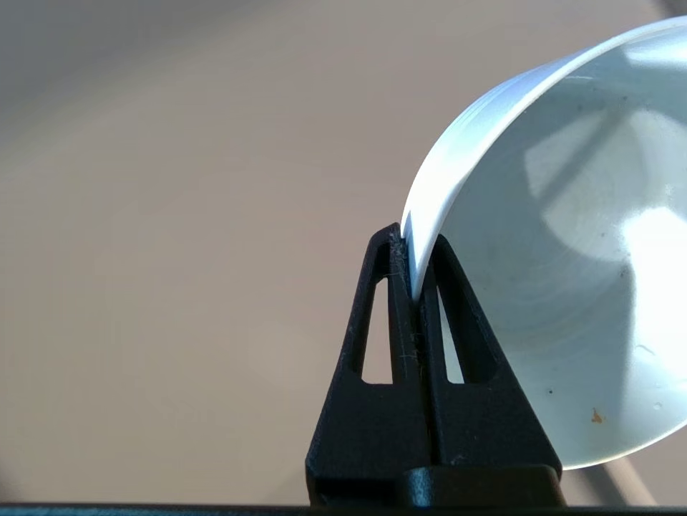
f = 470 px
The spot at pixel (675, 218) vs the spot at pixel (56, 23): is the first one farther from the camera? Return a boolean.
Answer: false
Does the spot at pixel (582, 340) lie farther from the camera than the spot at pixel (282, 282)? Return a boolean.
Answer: false
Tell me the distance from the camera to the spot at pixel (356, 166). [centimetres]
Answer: 32.3 cm
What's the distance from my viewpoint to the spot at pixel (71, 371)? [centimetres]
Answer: 24.8 cm
